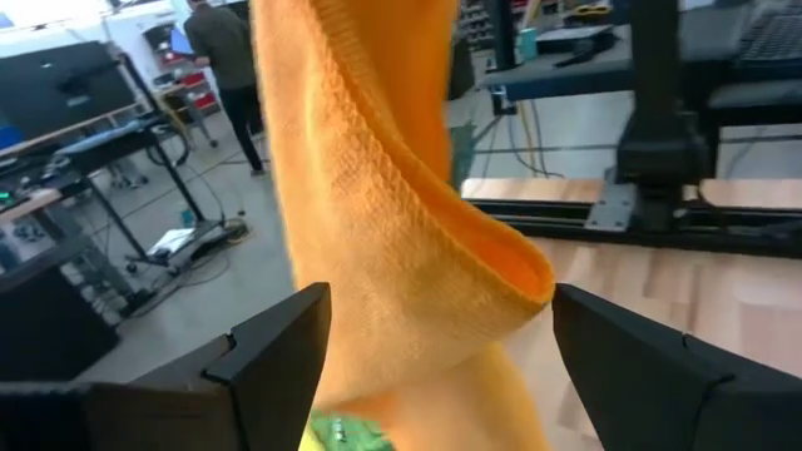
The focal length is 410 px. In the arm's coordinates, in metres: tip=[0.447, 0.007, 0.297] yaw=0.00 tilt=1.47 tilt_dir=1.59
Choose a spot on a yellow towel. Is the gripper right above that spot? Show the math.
Yellow towel: at (441, 279)
Going straight down, the gripper lands at: (441, 299)
Error right in the image: about 0.001 m
Error up in the image: about -0.002 m
Image right, in the arm's axes = (cos(yaw), sin(yaw)) = (cos(0.00), sin(0.00)) = (1.000, 0.000)
Image up, in the arm's axes = (-sin(yaw), cos(yaw)) = (0.000, 1.000)
Move = error right * image right + error up * image up = 0.001 * (1.000, 0.000) + (-0.002) * (0.000, 1.000) = (0.001, -0.002) m
Goal = tip + move = (0.447, 0.007) + (0.001, -0.002) = (0.448, 0.005) m
Distance to move = sqrt(0.001^2 + (-0.002)^2) = 0.002 m
Lined up (within 0.02 m)? 0.002 < 0.02, so yes
